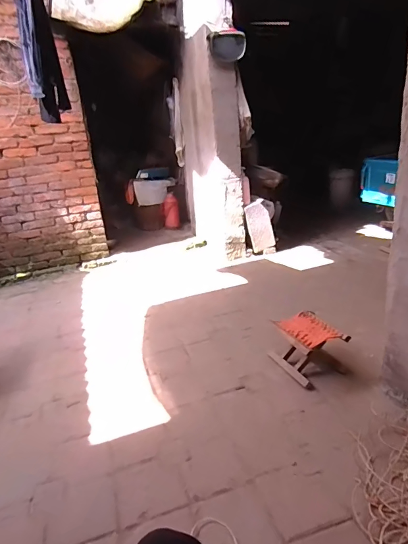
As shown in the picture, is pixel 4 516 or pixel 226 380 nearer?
pixel 4 516

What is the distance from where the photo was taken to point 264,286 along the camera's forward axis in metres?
2.62

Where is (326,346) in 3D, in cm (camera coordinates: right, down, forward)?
(53.6, 32.6, 162.9)

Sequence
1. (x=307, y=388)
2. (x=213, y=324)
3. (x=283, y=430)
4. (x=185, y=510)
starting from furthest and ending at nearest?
1. (x=213, y=324)
2. (x=307, y=388)
3. (x=283, y=430)
4. (x=185, y=510)

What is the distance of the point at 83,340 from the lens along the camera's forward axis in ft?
6.92

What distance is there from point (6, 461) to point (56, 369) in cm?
55.0

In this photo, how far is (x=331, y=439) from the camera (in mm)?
1296

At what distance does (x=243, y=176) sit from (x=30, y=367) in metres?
1.97

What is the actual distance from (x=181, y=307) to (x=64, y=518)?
4.603ft

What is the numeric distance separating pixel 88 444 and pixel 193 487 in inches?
17.76

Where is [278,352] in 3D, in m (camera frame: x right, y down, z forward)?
(0.354, 0.382, 1.783)

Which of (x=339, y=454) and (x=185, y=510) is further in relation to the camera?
(x=339, y=454)

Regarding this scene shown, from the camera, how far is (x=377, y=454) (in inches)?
47.64

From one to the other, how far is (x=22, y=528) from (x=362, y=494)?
99.3 cm

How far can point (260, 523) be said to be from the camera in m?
1.03

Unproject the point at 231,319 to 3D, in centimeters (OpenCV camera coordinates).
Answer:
(16.1, 27.7, 219.6)

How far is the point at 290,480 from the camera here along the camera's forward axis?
1.16 metres

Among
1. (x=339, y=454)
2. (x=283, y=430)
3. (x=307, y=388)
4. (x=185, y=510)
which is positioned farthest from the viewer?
(x=307, y=388)

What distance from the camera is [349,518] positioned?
1038 mm

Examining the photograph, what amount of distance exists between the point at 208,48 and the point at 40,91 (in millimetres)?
1268

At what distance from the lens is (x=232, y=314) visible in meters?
2.24

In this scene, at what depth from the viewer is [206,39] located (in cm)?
246.9

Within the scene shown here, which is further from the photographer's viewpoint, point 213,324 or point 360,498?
point 213,324
